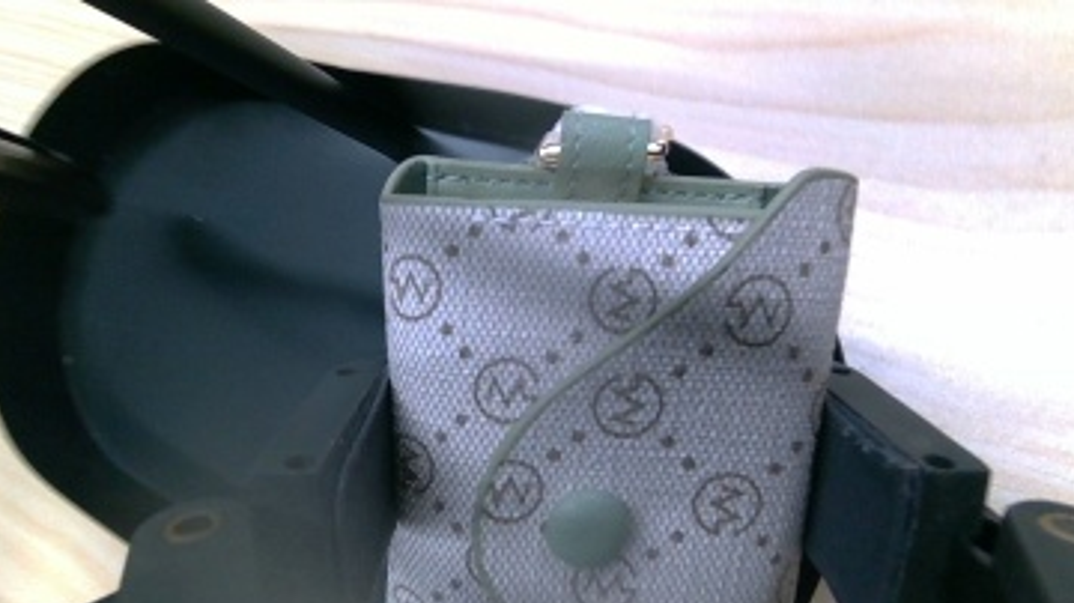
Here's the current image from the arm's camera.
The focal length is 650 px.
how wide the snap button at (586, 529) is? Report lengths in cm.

1.1 centimetres

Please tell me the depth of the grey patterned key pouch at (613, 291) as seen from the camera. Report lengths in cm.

7.6 centimetres

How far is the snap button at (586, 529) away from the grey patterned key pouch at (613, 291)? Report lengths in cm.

3.0 centimetres

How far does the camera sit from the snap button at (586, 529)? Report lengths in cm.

8.1 centimetres

